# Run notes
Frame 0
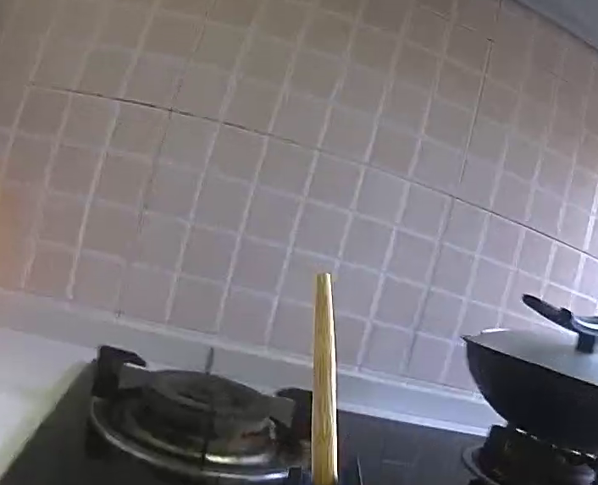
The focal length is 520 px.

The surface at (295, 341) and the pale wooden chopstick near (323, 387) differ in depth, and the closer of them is the pale wooden chopstick near (323, 387).
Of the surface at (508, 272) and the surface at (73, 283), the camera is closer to the surface at (73, 283).
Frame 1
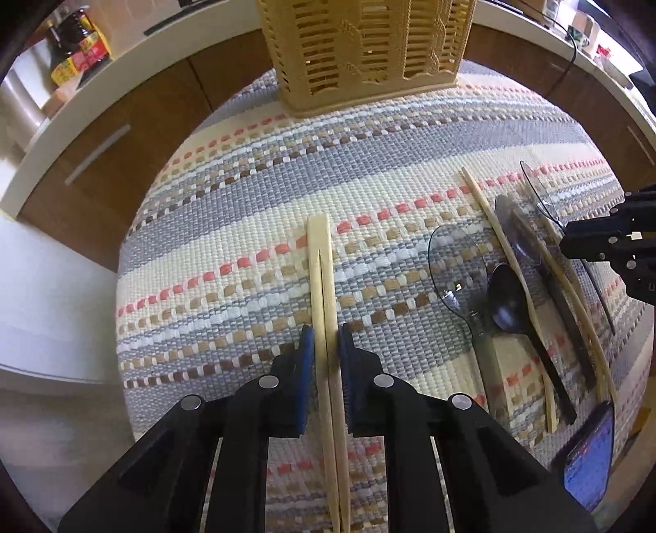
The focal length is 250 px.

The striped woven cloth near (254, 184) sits 16.6 cm from the camera.
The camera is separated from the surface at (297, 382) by 7.8 cm.
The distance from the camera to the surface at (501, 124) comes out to 17.0 cm.
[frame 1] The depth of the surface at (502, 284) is 11.4 cm.
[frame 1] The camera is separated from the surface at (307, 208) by 15.6 cm.
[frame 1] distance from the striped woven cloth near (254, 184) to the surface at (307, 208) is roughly 4.6 cm
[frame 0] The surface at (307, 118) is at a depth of 77.5 cm.
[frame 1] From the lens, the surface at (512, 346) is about 11.7 cm away.
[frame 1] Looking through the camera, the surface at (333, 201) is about 15.6 cm away.
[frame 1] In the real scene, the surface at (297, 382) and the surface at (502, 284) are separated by 11.6 cm, point to point.
